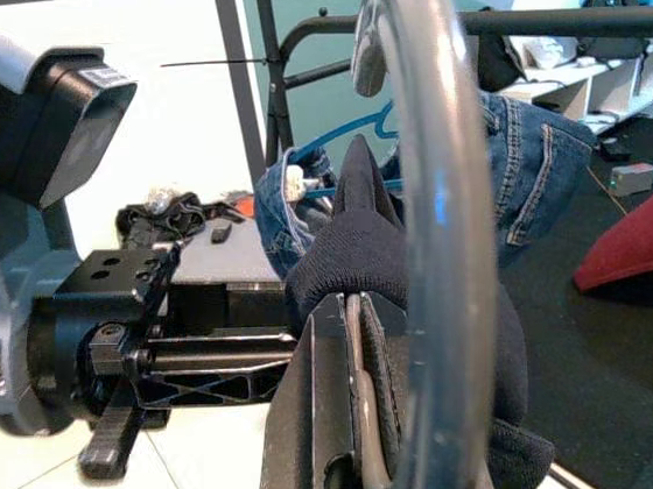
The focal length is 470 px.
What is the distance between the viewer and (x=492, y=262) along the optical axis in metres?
0.061

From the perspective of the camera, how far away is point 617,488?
3.204 feet

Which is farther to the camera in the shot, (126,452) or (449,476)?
(126,452)

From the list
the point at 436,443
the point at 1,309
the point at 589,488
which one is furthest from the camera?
the point at 589,488

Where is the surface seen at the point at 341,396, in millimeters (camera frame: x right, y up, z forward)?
(2, -22, 70)

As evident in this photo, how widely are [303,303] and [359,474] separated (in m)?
0.054

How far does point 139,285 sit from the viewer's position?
0.508ft

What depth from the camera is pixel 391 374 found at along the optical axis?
7.4 centimetres

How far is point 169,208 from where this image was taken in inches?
45.25

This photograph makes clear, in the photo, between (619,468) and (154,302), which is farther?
(619,468)

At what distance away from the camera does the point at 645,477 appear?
983mm

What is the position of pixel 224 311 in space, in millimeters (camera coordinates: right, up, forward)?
(-41, -27, 189)

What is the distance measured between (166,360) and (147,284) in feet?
0.085

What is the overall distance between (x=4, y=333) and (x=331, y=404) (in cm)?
12.1

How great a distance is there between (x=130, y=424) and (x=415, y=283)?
5.01 inches

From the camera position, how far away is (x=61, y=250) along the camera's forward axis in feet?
0.546

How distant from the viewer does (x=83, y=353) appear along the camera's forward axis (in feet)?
0.494

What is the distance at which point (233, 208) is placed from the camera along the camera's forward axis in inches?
48.03

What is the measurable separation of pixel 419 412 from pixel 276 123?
0.760 m

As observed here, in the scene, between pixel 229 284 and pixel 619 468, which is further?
pixel 619 468

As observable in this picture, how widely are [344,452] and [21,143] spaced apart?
0.121 metres

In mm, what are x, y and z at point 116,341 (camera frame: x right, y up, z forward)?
(-66, -30, 146)

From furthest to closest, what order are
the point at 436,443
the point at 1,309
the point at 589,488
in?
1. the point at 589,488
2. the point at 1,309
3. the point at 436,443
